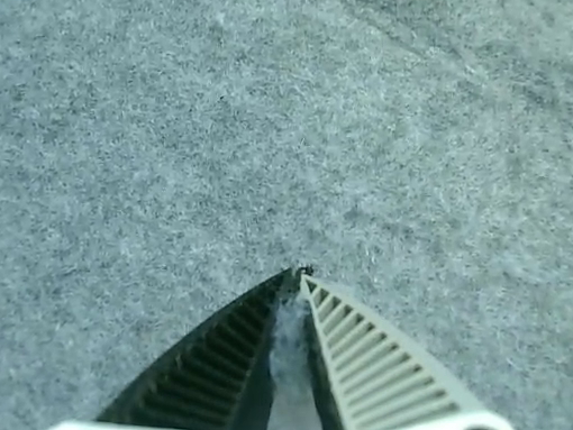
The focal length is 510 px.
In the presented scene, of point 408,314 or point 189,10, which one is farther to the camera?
point 189,10

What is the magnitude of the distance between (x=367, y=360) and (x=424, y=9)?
0.129 metres

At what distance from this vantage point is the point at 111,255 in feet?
0.571

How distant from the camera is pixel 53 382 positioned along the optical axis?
0.560 ft

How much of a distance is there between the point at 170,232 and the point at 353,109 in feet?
0.245

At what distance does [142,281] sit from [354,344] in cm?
9.1

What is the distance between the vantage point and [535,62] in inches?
6.56

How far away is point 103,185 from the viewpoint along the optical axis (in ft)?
0.582

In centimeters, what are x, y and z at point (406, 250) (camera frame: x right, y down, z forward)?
(3.9, 1.2, 16.3)

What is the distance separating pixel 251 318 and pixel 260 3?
0.385 ft

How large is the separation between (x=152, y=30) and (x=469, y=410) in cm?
16.1

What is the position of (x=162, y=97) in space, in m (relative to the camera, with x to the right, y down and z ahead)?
(-0.043, -0.041, 0.180)

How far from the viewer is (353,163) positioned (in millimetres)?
169

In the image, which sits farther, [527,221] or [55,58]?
[55,58]

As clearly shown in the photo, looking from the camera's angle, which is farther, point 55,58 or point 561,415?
point 55,58

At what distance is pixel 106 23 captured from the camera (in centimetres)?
18.6

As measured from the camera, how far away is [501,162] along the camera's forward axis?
164mm

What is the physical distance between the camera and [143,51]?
183mm

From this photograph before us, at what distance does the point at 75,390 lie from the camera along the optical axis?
16.9 cm

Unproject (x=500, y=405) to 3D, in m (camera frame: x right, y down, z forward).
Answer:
(0.066, 0.059, 0.154)
